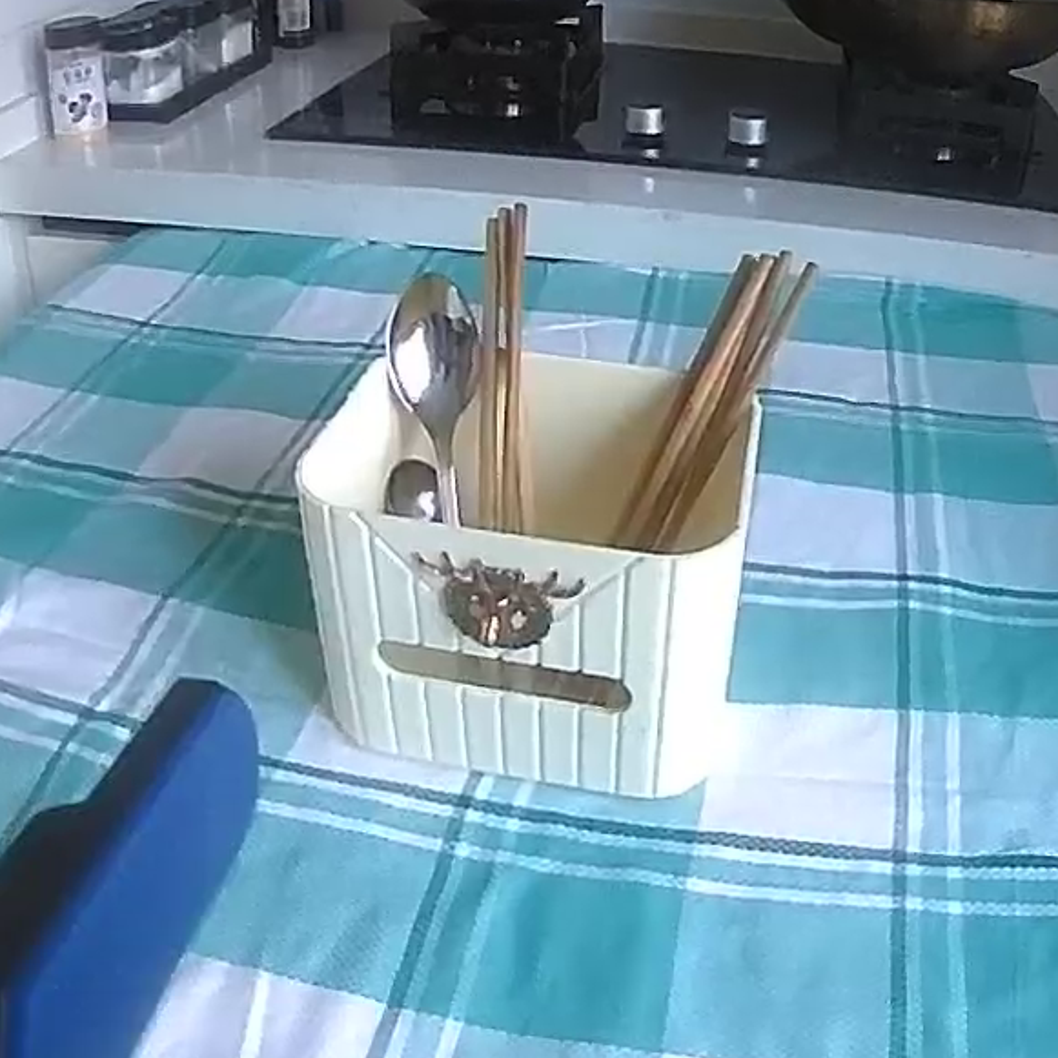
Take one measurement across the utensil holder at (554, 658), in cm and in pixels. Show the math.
Real span ≈ 15.3 cm
Opposite edges: (307, 543), (738, 592)
Span in the image = sqrt((738 - 307)^2 + (592 - 543)^2) = 434 px
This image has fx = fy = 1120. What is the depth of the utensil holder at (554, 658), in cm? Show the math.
Depth = focal length * real span / span in the image = 1120 * 15.3 / 434 = 39.5 cm
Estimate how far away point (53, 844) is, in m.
0.09
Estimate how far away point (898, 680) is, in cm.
48.2
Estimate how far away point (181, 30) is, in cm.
100.3
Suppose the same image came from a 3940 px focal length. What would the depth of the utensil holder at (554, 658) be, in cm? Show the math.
Depth = focal length * real span / span in the image = 3940 * 15.3 / 434 = 138.9 cm
